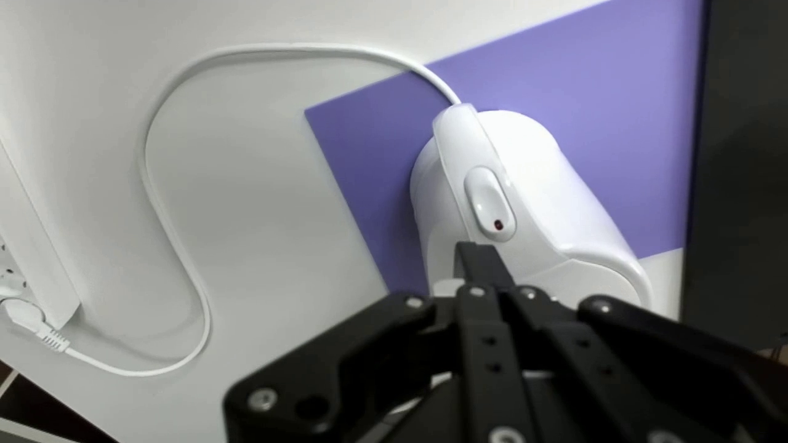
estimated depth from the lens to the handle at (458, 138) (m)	0.245
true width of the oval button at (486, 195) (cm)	1.6
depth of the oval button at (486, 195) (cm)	21.8
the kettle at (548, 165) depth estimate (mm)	282
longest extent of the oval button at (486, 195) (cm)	4.0
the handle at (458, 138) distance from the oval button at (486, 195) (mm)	44
